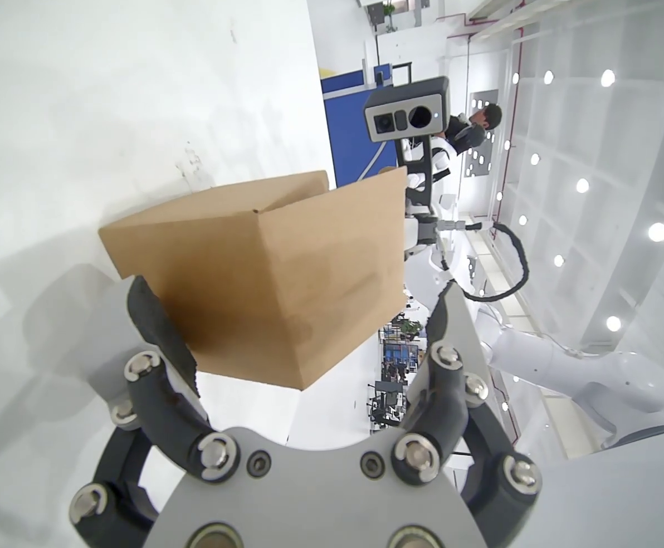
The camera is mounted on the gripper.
Would you say point <360, 161> is behind point <25, 253>, depth-wise, from the camera's view?
Answer: yes
Say the depth of point <162, 204>. Measure in cm.
Answer: 13.5 centimetres
Tell which is farther away: point <433, 69> or point <343, 453>.
Answer: point <433, 69>
Need depth of point <558, 40> from the camera. Measure in cm.
Answer: 514.1 centimetres
Measure how far point <343, 453> and point <162, 204> are from each other. Measure in cm.
Answer: 14.3 centimetres
How far away from the viewer does point <119, 358> sit (cm)?
Answer: 7.2 centimetres
